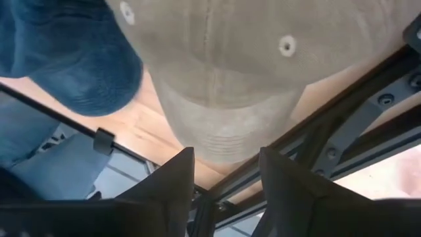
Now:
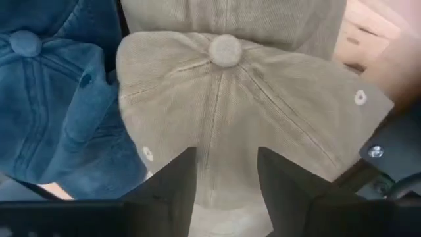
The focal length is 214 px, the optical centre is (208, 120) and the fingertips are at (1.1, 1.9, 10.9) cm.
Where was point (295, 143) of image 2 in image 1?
out of view
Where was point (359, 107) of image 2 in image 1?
out of view
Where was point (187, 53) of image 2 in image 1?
out of view
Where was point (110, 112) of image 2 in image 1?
out of view
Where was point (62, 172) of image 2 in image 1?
[32, 59]
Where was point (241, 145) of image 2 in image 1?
out of view
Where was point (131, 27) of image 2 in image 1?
out of view
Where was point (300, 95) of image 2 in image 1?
out of view
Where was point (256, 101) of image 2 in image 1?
out of view
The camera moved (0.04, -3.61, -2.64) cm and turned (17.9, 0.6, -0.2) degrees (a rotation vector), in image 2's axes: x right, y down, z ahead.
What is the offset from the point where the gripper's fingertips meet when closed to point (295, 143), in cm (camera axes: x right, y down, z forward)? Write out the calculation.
In image 1: out of view, so can't triangulate
Depth ~ 11.2 cm
Right of the camera = (x - centre x) * depth / focal length = (295 - 208) * 11.2 / 214 = 4.6 cm
Down from the camera = (y - centre y) * depth / focal length = (143 - 120) * 11.2 / 214 = 1.2 cm
Offset = (right, down, depth) - fingertips = (4.6, 1.2, 11.2) - (1.1, 1.9, 10.9) = (3.5, -0.7, 0.3) cm
Between the fingers? maybe
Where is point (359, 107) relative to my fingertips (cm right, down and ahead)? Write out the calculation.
In image 1: out of view, so can't triangulate
Depth ~ 11.3 cm
Right of the camera = (x - centre x) * depth / focal length = (359 - 208) * 11.3 / 214 = 8.0 cm
Down from the camera = (y - centre y) * depth / focal length = (107 - 120) * 11.3 / 214 = -0.7 cm
Offset = (right, down, depth) - fingertips = (8.0, -0.7, 11.3) - (1.1, 1.9, 10.9) = (6.9, -2.6, 0.4) cm
Between the fingers? no
